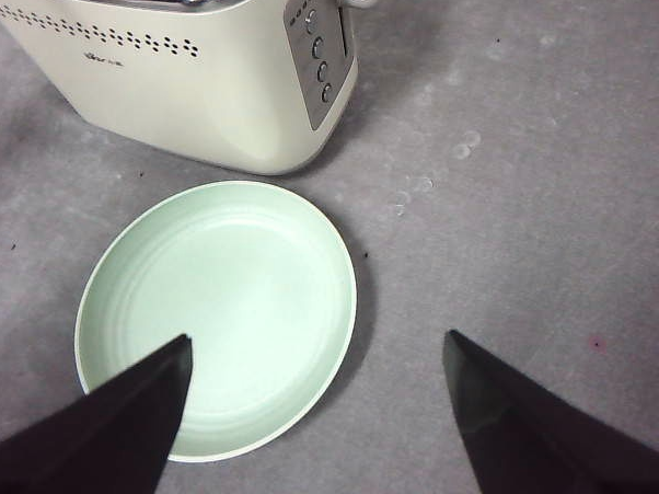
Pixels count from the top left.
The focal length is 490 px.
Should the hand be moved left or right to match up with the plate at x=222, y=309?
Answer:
left
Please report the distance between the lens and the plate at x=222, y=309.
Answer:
36.3 cm
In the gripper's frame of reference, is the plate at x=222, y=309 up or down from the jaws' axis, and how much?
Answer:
down by 11.4 cm
